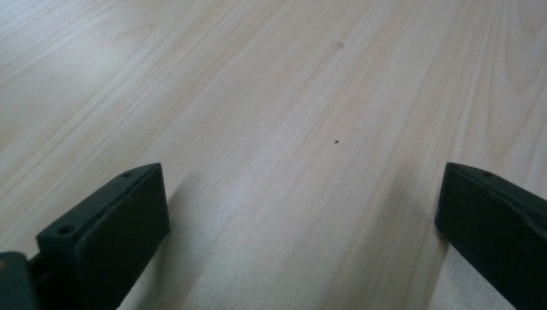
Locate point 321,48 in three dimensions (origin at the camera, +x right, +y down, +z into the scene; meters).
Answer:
(0.024, -0.052, 0.137)

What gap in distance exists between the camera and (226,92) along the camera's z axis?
0.404 ft

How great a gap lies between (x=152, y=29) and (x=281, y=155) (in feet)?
0.32

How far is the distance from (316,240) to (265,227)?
0.02 m

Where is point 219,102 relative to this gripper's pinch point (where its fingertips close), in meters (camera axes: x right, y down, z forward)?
(-0.033, -0.030, 0.007)

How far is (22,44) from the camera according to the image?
134mm

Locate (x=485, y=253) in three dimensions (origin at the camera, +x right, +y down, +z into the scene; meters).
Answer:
(0.053, 0.025, 0.069)

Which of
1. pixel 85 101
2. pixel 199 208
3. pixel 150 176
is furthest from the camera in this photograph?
pixel 85 101

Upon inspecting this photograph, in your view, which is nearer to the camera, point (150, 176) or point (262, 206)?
point (150, 176)

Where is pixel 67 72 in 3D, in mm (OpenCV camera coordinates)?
(-94, -38, 127)

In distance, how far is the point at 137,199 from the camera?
7.0cm

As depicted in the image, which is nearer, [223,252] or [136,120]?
[223,252]

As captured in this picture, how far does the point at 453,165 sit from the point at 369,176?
0.03 meters

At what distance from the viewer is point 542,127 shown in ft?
0.39

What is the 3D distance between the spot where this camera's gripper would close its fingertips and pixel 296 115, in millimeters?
25

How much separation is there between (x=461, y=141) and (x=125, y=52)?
15.5 centimetres

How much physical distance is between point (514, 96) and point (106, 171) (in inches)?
6.91

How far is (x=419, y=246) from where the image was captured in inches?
3.71

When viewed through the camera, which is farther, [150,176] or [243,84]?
[243,84]

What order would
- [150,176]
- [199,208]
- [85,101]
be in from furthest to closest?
[85,101] > [199,208] > [150,176]

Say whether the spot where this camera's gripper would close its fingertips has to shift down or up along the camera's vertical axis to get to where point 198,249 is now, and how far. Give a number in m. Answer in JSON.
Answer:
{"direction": "down", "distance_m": 0.024}

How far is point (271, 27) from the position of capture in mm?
143

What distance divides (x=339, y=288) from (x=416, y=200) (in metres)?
0.04

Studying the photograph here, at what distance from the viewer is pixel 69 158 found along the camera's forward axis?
0.352 ft

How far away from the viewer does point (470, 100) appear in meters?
0.12

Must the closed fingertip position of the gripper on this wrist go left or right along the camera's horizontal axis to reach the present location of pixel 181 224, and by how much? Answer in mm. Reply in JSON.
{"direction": "left", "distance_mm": 42}

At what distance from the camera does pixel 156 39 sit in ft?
0.45
